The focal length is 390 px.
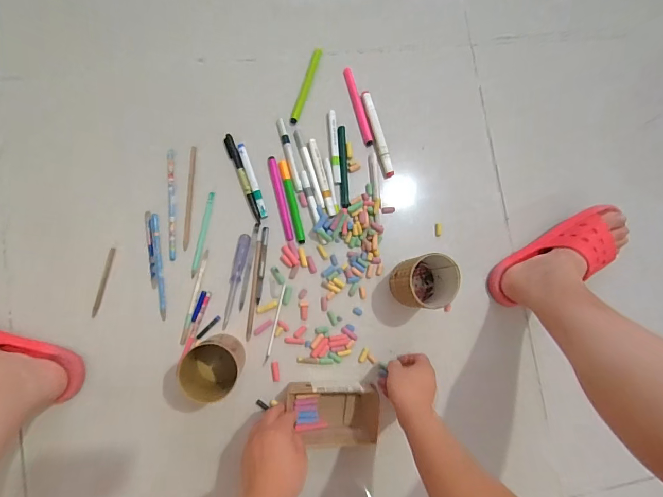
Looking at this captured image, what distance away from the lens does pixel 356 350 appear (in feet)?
2.086

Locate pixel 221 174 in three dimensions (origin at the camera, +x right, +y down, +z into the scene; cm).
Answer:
(-17.9, -12.1, 63.6)

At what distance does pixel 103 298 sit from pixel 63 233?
121mm

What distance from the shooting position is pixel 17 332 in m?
0.579

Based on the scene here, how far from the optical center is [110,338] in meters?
0.588

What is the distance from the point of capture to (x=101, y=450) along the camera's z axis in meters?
0.566

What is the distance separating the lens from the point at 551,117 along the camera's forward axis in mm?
791

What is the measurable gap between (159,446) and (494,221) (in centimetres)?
65.0

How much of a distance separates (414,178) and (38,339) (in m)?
0.642

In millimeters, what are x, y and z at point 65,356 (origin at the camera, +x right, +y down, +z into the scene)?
(-391, 159, 574)

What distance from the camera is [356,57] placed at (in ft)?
2.329

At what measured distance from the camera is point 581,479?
25.16 inches

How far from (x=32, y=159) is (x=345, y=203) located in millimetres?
505

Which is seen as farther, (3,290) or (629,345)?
(3,290)

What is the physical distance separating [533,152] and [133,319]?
2.588ft

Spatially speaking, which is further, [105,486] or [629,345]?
[105,486]

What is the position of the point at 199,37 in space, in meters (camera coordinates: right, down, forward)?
(-0.222, -0.357, 0.660)

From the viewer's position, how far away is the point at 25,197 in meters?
0.608

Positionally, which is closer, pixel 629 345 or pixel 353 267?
pixel 629 345

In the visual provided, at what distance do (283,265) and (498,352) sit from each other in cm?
39.2

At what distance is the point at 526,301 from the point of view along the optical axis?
59.9 cm
